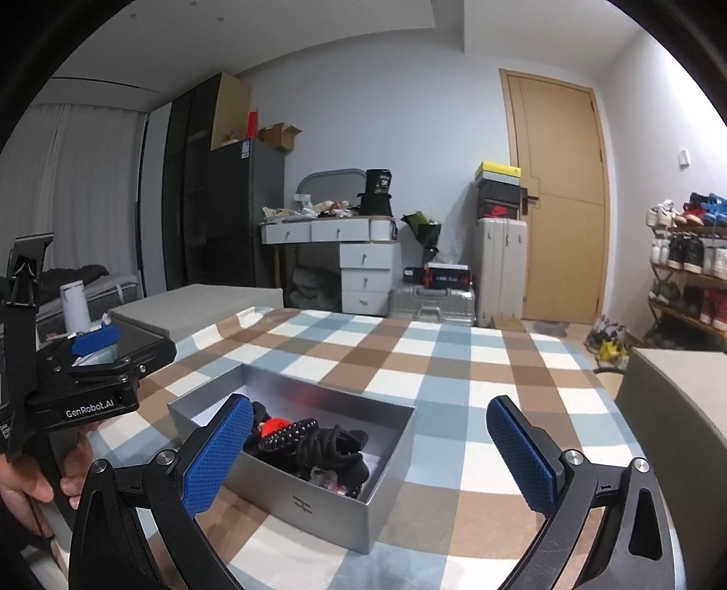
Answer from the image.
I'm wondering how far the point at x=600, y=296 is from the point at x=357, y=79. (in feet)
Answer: 9.0
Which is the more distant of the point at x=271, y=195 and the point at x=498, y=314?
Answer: point at x=271, y=195
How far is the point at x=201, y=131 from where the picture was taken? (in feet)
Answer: 5.8
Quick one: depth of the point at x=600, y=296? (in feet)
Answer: 5.7
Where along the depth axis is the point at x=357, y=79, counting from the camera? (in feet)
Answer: 5.7
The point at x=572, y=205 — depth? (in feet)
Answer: 5.4
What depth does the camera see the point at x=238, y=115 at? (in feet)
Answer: 6.4
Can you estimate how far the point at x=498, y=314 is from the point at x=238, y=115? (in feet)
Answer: 9.2
